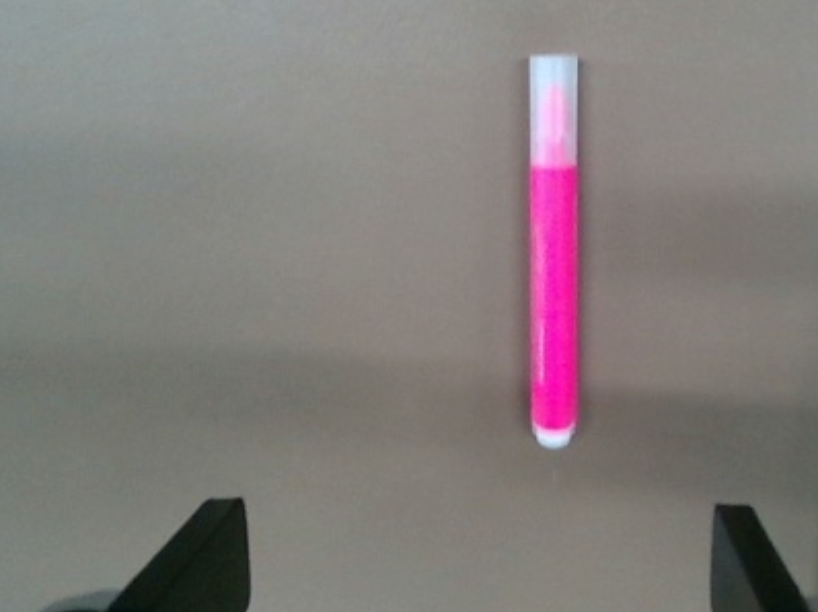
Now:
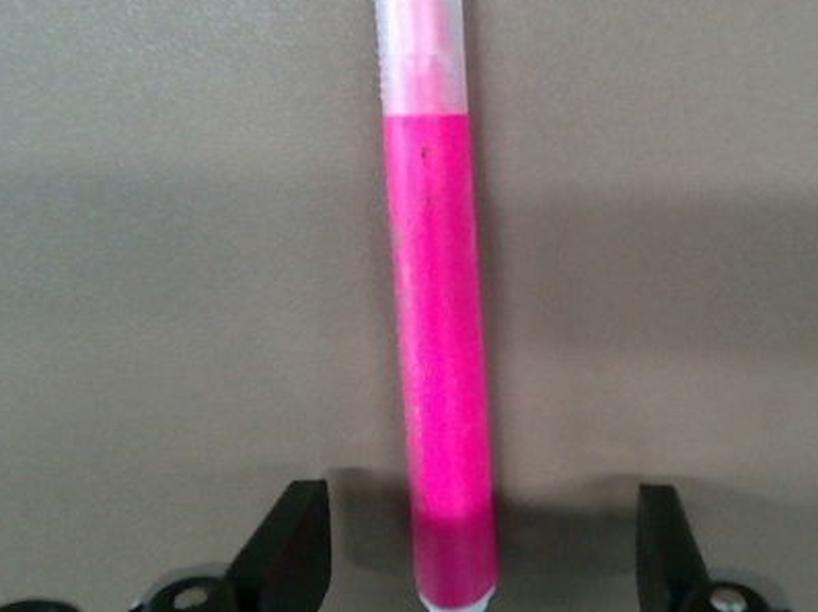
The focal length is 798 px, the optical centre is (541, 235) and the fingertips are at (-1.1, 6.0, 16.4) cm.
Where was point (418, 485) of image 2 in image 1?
[538, 365]
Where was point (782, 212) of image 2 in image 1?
[745, 219]
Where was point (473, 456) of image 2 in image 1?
[571, 351]
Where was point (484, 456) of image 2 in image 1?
[575, 352]
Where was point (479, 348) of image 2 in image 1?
[575, 294]
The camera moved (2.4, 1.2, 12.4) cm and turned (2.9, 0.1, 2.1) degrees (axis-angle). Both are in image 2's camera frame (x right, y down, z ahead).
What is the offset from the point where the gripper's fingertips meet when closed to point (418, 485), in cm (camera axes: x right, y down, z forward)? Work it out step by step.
Same point in image 1: (538, 365)
Lens distortion: small
With the camera's turn undone = (538, 365) rotated by (-2.9, -0.1, -2.1) degrees = (542, 407)
Shift in x = 542 - 418 = 124 px
Pixels from centre = 542 - 541 = 1 px
Depth = (focal length * move right - pixels from centre * move ahead) / shift = (798 * 2.4 - 1 * 12.4) / 124 = (1915.2 - 12.4) / 124 = 1902.8 / 124 = 15.3 cm
Right of the camera = (x - centre x) * depth / focal length = (418 - 541) * 15.3 / 798 = -2.4 cm
Down from the camera = (y - centre y) * depth / focal length = (485 - 235) * 15.3 / 798 = 4.8 cm
Offset = (right, down, depth) - fingertips = (-2.4, 4.8, 15.3) - (-1.1, 6.0, 16.4) = (-1.3, -1.2, -1.1) cm
Between the fingers? maybe
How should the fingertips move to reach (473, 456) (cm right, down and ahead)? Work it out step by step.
Same point in image 1: (571, 351)
Lens distortion: small
With the camera's turn undone = (571, 351) rotated by (-2.9, -0.1, -2.1) degrees = (575, 391)
Shift in x = 575 - 473 = 102 px
Pixels from centre = 575 - 541 = 34 px
Depth = (focal length * move right - pixels from centre * move ahead) / shift = (798 * 2.4 - 34 * 12.4) / 102 = (1915.2 - 421.6) / 102 = 1493.6 / 102 = 14.6 cm
Right of the camera = (x - centre x) * depth / focal length = (473 - 541) * 14.6 / 798 = -1.2 cm
Down from the camera = (y - centre y) * depth / focal length = (456 - 235) * 14.6 / 798 = 4.0 cm
Offset = (right, down, depth) - fingertips = (-1.2, 4.0, 14.6) - (-1.1, 6.0, 16.4) = (-0.1, -2.0, -1.8) cm
Between the fingers? no
